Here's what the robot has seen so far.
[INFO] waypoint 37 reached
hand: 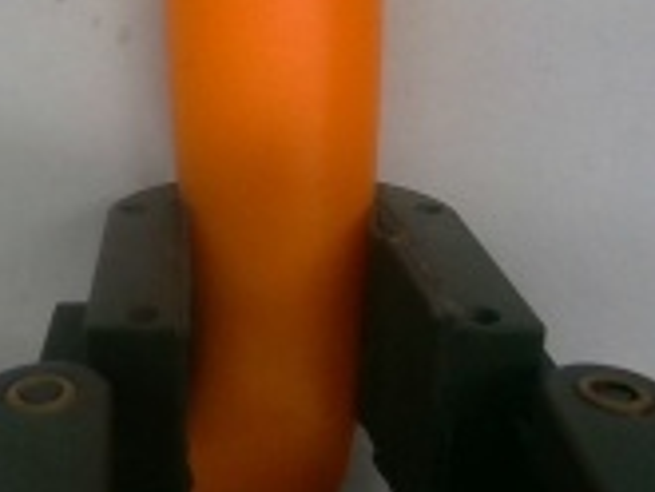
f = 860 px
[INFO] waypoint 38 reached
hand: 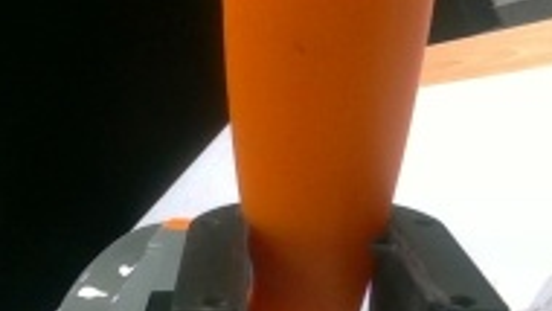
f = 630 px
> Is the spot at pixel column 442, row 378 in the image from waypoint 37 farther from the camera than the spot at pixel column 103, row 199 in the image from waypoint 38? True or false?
false
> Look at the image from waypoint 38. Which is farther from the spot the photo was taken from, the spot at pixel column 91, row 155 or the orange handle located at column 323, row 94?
the spot at pixel column 91, row 155
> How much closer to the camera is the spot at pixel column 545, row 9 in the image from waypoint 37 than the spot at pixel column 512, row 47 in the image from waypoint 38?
380 millimeters
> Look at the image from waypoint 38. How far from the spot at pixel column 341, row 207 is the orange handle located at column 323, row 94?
17 millimeters
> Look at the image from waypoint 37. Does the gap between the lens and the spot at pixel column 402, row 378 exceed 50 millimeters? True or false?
true
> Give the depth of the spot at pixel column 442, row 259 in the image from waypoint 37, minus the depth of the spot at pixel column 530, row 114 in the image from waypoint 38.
-298 millimeters
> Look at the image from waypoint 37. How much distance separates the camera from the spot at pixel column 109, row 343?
71 millimeters
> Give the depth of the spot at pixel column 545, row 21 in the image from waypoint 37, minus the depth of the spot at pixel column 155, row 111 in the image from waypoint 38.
-760 millimeters
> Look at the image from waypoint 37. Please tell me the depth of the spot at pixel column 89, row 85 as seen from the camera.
104 millimeters
